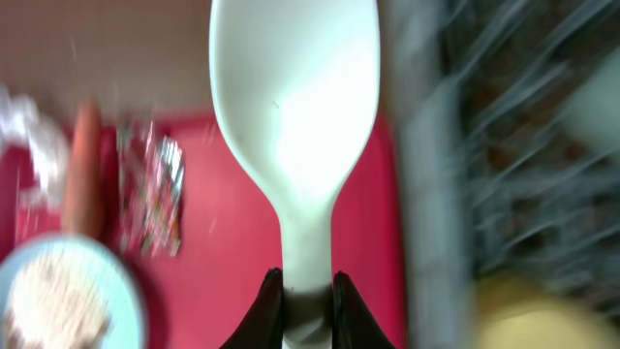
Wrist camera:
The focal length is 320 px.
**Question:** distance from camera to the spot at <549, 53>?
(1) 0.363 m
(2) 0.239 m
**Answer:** 2

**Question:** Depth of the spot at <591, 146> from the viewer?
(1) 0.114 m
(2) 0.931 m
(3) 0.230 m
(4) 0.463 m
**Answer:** 3

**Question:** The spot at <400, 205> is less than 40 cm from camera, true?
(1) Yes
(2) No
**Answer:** 1

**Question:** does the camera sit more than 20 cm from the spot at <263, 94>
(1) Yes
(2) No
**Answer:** 2

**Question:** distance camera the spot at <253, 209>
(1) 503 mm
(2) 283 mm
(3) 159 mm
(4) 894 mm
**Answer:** 2

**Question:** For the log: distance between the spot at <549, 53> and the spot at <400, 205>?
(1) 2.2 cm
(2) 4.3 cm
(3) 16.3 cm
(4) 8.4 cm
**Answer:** 3

